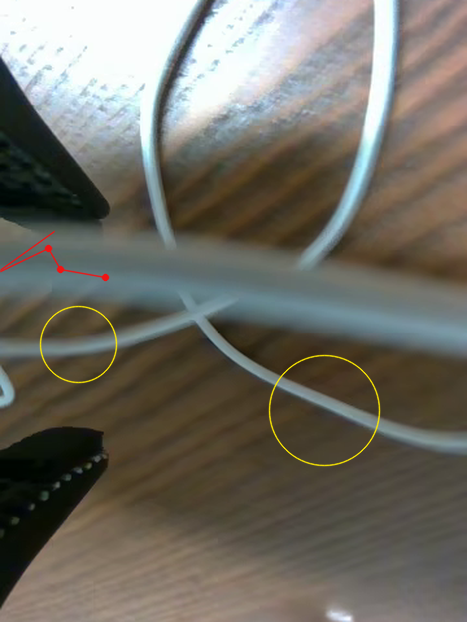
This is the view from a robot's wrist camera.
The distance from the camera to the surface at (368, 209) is 100 millimetres.
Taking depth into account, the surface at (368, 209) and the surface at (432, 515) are 91 millimetres apart.
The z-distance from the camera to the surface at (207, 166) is 106 millimetres.
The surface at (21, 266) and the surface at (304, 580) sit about 143 millimetres from each other.
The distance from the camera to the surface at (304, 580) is 143 millimetres.
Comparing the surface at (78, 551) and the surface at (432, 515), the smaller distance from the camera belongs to the surface at (432, 515).
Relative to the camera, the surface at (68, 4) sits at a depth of 102 millimetres.
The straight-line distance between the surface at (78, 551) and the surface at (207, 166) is 163 millimetres.
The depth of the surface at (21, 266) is 130 millimetres.
